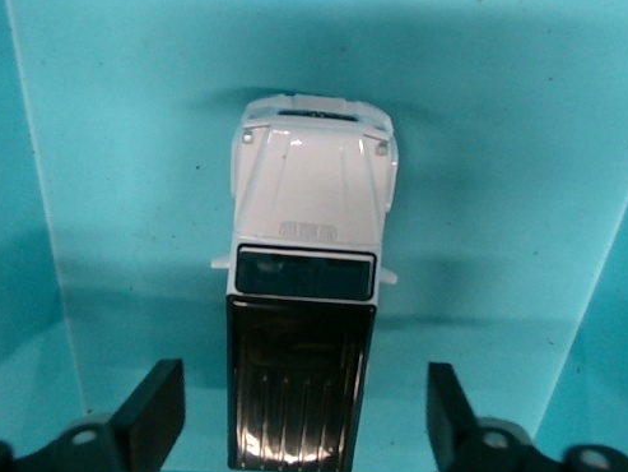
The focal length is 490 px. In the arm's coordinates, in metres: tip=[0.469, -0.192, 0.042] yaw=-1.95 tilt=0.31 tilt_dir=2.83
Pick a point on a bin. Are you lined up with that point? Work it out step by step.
Bin: pixel (124, 87)
Going straight down, the gripper lands at: (309, 382)
Error right in the picture ≈ -0.060 m
Error up in the picture ≈ 0.090 m
Picture right, in the arm's axes = (cos(yaw), sin(yaw)) = (cos(-1.95), sin(-1.95)) = (-0.370, -0.929)
Picture up, in the arm's axes = (-sin(yaw), cos(yaw)) = (0.929, -0.370)
Move = error right × picture right + error up × picture up = -0.060 × (-0.370, -0.929) + 0.090 × (0.929, -0.370) = (0.106, 0.022) m
Target = tip + move = (0.469, -0.192) + (0.106, 0.022) = (0.575, -0.170) m
Distance to move = √(0.106² + 0.022²) = 0.108 m
Lined up (within 0.02 m)? 0.108 ≥ 0.02, so no
